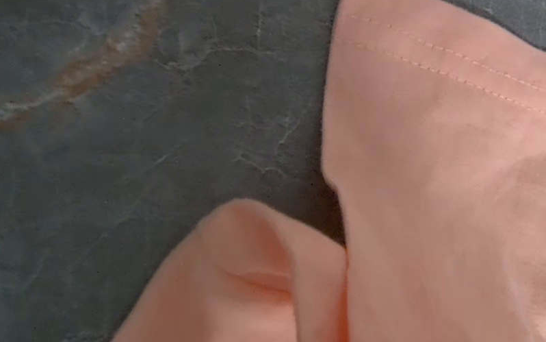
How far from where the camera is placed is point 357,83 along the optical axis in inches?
5.00

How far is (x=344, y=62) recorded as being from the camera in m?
0.127

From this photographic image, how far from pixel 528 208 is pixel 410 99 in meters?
0.052

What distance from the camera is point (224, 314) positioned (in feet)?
0.390

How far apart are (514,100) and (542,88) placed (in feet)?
0.043

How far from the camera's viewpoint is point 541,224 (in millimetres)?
134

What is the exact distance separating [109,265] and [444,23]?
10.9cm

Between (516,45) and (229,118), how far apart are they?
3.70 inches

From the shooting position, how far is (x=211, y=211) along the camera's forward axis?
0.121 metres

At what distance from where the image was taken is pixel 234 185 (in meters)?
0.122

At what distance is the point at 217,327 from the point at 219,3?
0.247 ft

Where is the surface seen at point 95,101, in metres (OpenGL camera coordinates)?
(-0.039, 0.016, -0.117)

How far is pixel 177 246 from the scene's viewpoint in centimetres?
12.0

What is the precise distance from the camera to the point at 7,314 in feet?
0.377

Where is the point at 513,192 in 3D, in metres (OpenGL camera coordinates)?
(0.076, -0.007, -0.132)

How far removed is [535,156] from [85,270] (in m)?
0.128

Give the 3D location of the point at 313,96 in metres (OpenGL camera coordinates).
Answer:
(0.012, 0.019, -0.125)

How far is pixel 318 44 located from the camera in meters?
0.126
